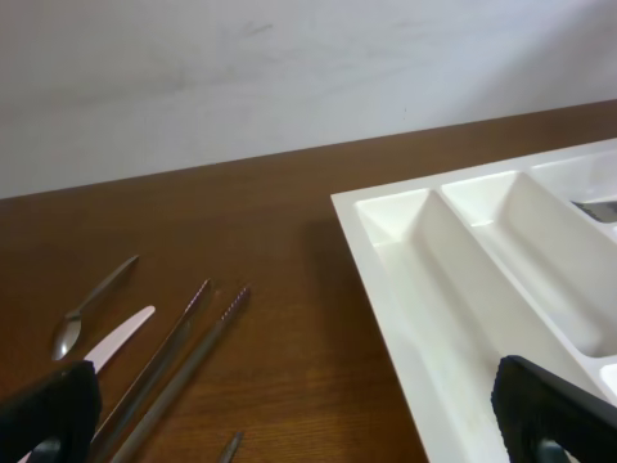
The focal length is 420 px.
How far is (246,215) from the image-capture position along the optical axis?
489 mm

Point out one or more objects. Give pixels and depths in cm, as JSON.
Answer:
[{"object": "tray", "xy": [402, 278], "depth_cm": 35.8}]

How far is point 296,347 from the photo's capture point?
31.5cm

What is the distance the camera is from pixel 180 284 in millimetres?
399

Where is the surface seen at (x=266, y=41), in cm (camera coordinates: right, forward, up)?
(-5.4, 53.6, 24.4)

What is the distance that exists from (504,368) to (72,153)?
2.170 feet

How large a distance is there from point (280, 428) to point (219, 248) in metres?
0.222

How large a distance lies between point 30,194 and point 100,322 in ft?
1.280

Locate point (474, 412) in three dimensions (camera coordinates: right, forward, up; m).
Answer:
(0.100, 0.252, -0.109)

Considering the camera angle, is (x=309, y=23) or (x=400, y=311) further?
(x=309, y=23)

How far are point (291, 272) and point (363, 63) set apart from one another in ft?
1.057

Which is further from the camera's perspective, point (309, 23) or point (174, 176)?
point (174, 176)

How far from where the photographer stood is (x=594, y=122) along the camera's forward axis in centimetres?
55.0

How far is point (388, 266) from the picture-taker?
373mm

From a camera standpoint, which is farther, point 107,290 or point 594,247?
point 107,290

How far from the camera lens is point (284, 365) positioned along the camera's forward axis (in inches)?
11.93

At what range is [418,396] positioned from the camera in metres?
0.210

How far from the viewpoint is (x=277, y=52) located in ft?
1.782
